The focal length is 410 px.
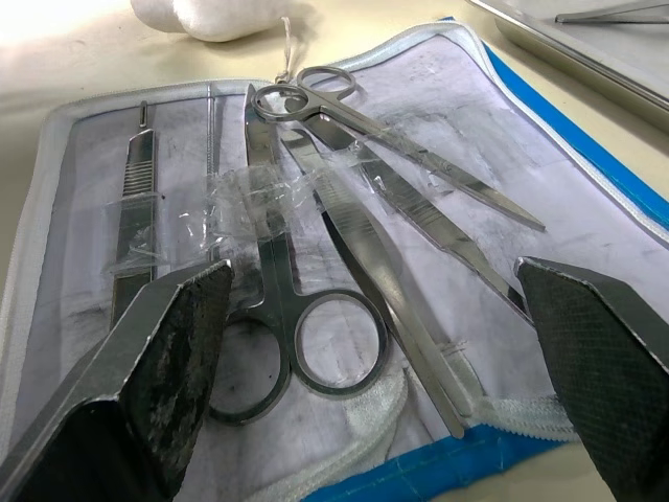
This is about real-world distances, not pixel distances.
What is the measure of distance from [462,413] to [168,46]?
22.1 centimetres

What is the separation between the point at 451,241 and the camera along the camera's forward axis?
10.8 cm

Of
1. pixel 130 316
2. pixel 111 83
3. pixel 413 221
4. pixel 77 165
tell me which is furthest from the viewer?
pixel 111 83

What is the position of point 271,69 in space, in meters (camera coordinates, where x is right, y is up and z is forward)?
(-0.029, 0.081, 0.186)

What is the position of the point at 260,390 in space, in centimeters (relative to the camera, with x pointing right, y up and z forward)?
(-1.6, -3.0, 8.7)

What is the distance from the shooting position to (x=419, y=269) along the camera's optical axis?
0.102 metres

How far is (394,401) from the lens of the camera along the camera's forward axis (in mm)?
81

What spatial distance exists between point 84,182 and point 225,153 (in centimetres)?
4.7

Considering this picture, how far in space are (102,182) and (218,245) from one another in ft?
0.178

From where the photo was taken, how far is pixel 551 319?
0.272 feet

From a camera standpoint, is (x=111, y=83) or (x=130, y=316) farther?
(x=111, y=83)

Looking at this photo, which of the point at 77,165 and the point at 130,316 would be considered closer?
the point at 130,316

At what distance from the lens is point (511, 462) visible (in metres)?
0.076

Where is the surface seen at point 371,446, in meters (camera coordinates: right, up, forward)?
(0.007, -0.038, 0.078)

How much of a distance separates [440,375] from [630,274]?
0.054 metres

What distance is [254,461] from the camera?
0.257 feet

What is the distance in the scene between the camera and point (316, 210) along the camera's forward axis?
0.384 ft

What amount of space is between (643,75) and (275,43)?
15.9cm

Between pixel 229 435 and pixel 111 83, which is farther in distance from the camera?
pixel 111 83

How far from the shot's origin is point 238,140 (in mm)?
142

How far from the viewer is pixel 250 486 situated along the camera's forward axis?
2.98 inches

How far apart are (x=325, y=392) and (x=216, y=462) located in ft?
0.080

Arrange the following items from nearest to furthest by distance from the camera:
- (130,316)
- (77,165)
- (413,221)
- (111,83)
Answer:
(130,316) < (413,221) < (77,165) < (111,83)
